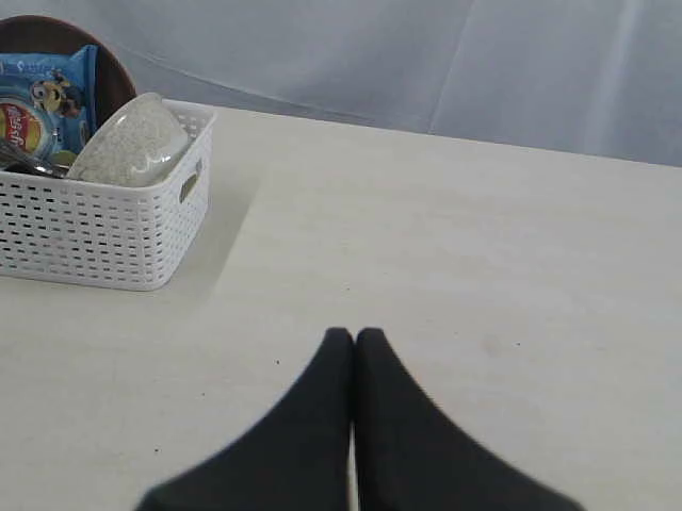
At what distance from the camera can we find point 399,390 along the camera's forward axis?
0.089 meters

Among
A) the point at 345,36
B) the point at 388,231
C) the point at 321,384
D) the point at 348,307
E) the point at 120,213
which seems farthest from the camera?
the point at 345,36

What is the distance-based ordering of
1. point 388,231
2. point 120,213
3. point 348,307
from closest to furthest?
point 120,213 → point 348,307 → point 388,231

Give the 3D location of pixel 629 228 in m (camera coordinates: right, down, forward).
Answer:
(0.290, -0.006, 0.530)

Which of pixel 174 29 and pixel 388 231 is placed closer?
pixel 388 231

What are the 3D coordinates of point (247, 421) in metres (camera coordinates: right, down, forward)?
(-0.052, 0.106, 0.299)

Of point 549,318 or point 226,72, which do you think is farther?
point 226,72

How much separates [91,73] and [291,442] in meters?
0.387

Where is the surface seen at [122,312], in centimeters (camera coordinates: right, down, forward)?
(-14.5, 5.2, 35.3)

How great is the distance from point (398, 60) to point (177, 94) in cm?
34.5

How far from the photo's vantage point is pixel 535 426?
1.054ft

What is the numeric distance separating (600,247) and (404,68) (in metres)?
0.397

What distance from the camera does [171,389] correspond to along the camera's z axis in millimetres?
310

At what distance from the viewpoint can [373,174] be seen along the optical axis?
559 mm

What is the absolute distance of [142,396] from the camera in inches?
11.96

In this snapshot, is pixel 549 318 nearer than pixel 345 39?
Yes

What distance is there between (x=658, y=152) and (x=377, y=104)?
44.9 cm

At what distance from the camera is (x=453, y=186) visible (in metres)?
0.559

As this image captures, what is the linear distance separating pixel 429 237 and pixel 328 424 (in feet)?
1.327

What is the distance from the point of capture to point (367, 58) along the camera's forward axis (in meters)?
0.759

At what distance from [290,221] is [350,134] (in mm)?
205

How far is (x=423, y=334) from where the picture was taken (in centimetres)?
37.2

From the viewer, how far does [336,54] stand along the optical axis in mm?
760
